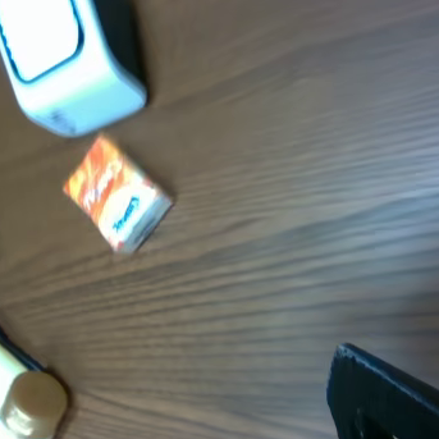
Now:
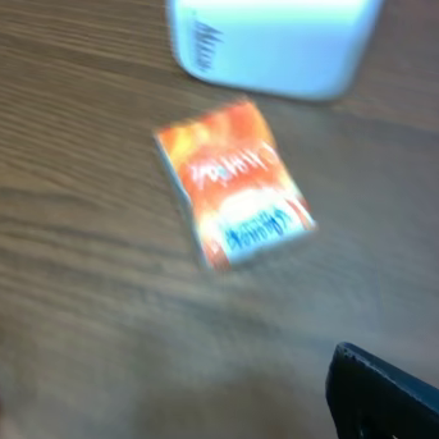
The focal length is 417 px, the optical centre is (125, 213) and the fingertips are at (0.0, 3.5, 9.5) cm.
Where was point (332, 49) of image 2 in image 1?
[115, 85]
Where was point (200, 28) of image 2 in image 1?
[49, 114]
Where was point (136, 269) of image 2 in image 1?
[100, 270]
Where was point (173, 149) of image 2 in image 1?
[72, 193]
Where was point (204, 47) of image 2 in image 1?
[62, 121]
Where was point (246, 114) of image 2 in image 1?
[97, 148]
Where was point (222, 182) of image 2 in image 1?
[97, 199]
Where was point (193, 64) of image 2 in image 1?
[67, 132]
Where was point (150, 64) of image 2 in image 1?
[54, 143]
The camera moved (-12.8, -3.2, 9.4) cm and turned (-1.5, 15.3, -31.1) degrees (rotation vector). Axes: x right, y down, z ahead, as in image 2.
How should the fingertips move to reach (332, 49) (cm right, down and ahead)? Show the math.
In image 1: (115, 85)
Lens distortion: small
Corrected for the turn = (115, 85) rotated by (1.5, -15.3, 31.1) degrees = (79, 54)
Parallax in x = 79 - 332 = -253 px
Pixels from centre = 79 - 125 = -46 px
Depth = (focal length * move right - pixels from centre * move ahead) / parallax = (417 * (-12.8) - (-46) * 9.4) / (-253) = (-5337.6 - (-432.4)) / (-253) = -4905.2 / (-253) = 19.4 cm
Right of the camera = (x - centre x) * depth / focal length = (332 - 125) * 19.4 / 417 = 9.6 cm
Down from the camera = (y - centre y) * depth / focal length = (49 - 213) * 19.4 / 417 = -7.6 cm
From the fingertips = (right, down, depth) - fingertips = (9.6, -7.6, 19.4) - (0.0, 3.5, 9.5) = (9.6, -11.1, 9.9) cm
If I closed now, would that point be between the fingertips? no
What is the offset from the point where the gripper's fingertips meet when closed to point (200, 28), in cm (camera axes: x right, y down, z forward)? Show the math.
In image 1: (49, 114)
Lens distortion: small
Corrected for the turn = (49, 114) rotated by (1.5, -15.3, 31.1) degrees = (3, 38)
Parallax in x = 3 - 200 = -197 px
Pixels from centre = 3 - 125 = -122 px
Depth = (focal length * move right - pixels from centre * move ahead) / parallax = (417 * (-12.8) - (-122) * 9.4) / (-197) = (-5337.6 - (-1146.8)) / (-197) = -4190.8 / (-197) = 21.3 cm
Right of the camera = (x - centre x) * depth / focal length = (200 - 125) * 21.3 / 417 = 3.8 cm
Down from the camera = (y - centre y) * depth / focal length = (28 - 213) * 21.3 / 417 = -9.4 cm
From the fingertips = (right, down, depth) - fingertips = (3.8, -9.4, 21.3) - (0.0, 3.5, 9.5) = (3.8, -12.9, 11.8) cm
If I closed now, would that point be between the fingertips? no
